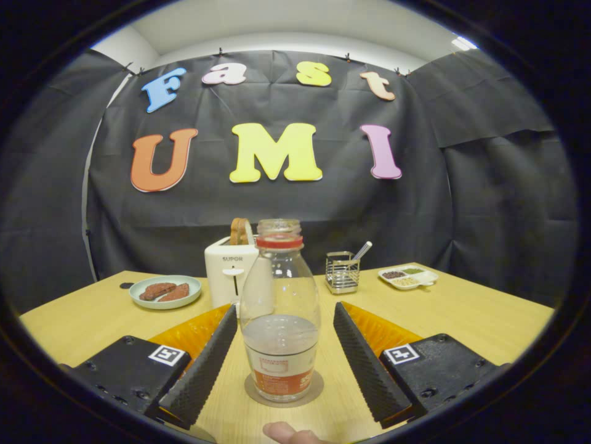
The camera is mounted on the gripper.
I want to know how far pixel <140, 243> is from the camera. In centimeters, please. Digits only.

62.8

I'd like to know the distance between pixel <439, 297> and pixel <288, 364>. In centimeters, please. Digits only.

42.6

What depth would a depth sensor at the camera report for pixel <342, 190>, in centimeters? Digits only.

73.1

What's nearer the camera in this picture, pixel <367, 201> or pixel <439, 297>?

pixel <439, 297>

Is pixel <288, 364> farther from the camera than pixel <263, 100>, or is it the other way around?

pixel <263, 100>

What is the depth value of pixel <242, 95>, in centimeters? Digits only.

71.6

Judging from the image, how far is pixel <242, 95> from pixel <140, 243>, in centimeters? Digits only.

85.1

